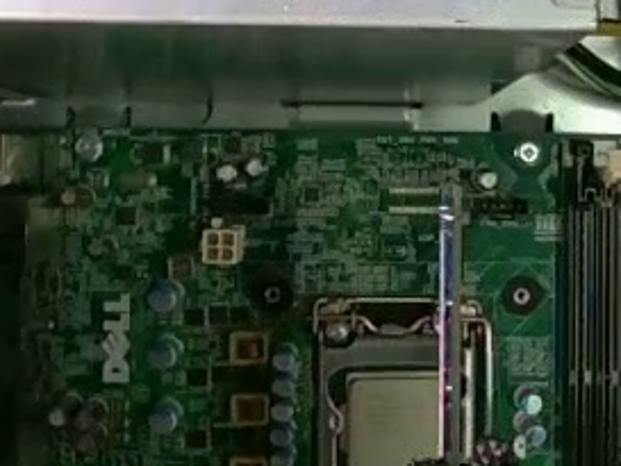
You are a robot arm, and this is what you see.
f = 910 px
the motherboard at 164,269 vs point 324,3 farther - the motherboard at 164,269
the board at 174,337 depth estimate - 279 mm
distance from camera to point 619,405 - 269 mm
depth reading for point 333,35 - 139 mm
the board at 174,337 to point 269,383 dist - 32 mm
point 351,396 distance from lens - 271 mm
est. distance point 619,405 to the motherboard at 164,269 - 143 mm
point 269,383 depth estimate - 278 mm
